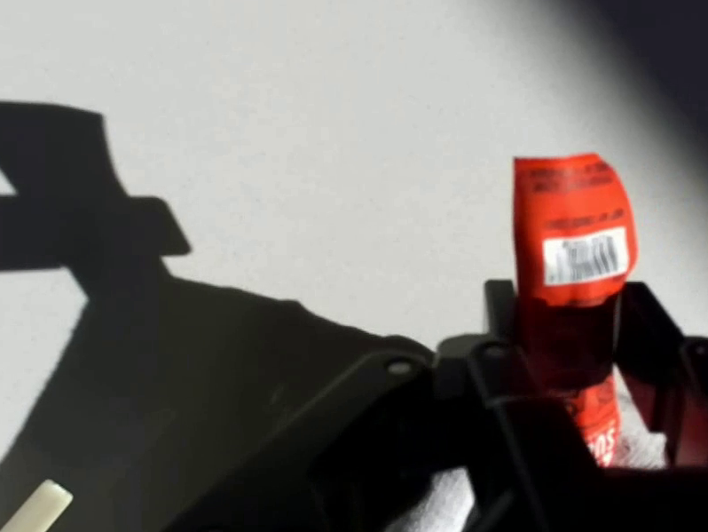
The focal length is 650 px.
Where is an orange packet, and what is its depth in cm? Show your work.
Location: (571, 200)
Edge pixels: (516, 311), (617, 308)
Apparent span = √((617 − 516)² + (311 − 308)²) = 101 px
True span ≈ 2.4 cm
Distance from the camera = focal length × true span / apparent span = 650 × 2.4 / 101 = 15.4 cm
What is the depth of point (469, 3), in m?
0.257
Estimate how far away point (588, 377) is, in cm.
15.4
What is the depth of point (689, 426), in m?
0.119
